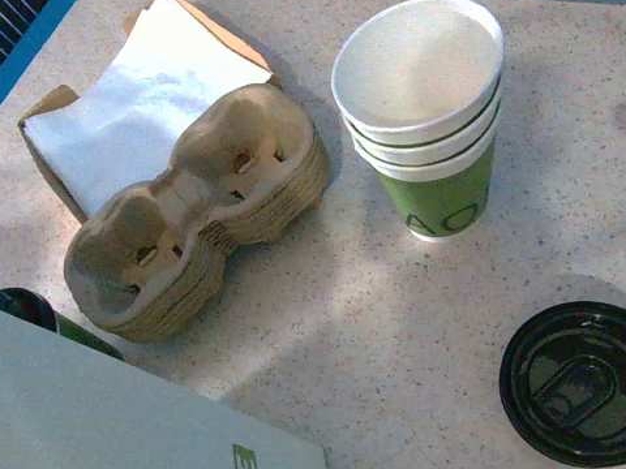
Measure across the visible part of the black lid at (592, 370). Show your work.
True span ≈ 8.9 cm
Opposite edges: (592, 302), (592, 467)
Span in the image = 467 - 302 = 165 px
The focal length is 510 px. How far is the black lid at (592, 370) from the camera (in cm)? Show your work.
Depth = focal length · true span / span in the image = 510 · 8.9 / 165 = 27.5 cm
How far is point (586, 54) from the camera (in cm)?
39.5
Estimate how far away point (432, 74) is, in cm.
27.4
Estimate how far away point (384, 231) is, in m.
0.396
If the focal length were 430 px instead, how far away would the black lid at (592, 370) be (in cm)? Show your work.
Depth = focal length · true span / span in the image = 430 · 8.9 / 165 = 23.2 cm
